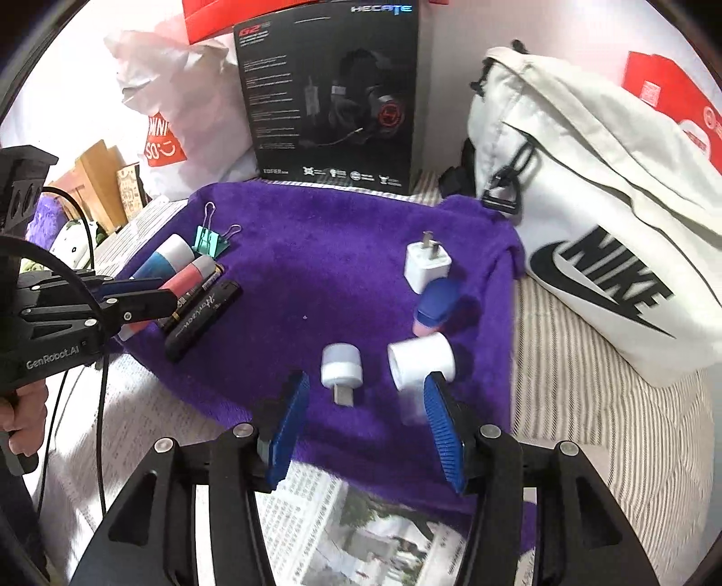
larger camera distance the surface at (260, 447) or the surface at (252, 267): The surface at (252, 267)
larger camera distance the surface at (514, 133) or the surface at (333, 472): The surface at (514, 133)
larger camera distance the surface at (237, 195) or the surface at (488, 182): The surface at (237, 195)
spatial distance the surface at (333, 472) to the surface at (260, 447): 6 centimeters
camera depth of the surface at (355, 424): 15 centimeters
Euclidean the surface at (514, 133)–the surface at (237, 195): 28 centimeters
